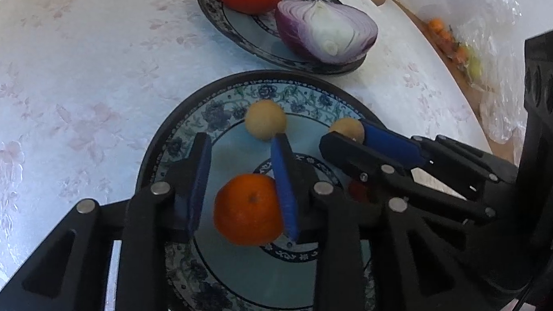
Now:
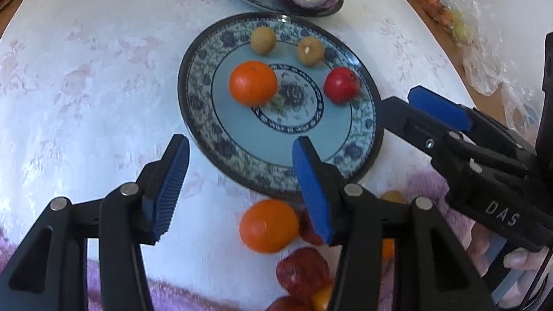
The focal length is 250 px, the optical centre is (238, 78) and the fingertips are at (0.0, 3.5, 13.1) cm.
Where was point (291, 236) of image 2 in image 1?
out of view
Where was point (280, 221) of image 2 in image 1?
out of view
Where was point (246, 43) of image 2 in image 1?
[242, 121]
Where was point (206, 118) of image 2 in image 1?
[182, 256]
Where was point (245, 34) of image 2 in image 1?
[241, 106]
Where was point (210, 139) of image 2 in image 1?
[188, 290]
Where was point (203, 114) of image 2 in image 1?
[177, 251]
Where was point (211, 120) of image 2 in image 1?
[190, 258]
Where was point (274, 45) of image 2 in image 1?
[284, 126]
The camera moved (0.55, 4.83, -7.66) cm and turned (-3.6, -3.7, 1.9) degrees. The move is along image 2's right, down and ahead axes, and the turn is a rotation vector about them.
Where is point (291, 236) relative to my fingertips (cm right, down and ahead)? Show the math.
In image 1: out of view, so can't triangulate
Depth: about 11.6 cm
Right of the camera: about 2.9 cm
Down from the camera: about 8.7 cm
Offset = (right, down, depth) - fingertips = (2.9, 8.7, 11.6) - (0.0, 3.5, 13.1) = (2.9, 5.2, -1.5) cm
Between the fingers? no
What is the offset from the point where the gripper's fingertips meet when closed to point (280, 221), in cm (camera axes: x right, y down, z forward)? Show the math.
In image 1: out of view, so can't triangulate
Depth: about 11.9 cm
Right of the camera: about 2.3 cm
Down from the camera: about 7.8 cm
Offset = (right, down, depth) - fingertips = (2.3, 7.8, 11.9) - (0.0, 3.5, 13.1) = (2.3, 4.3, -1.2) cm
Between the fingers? no
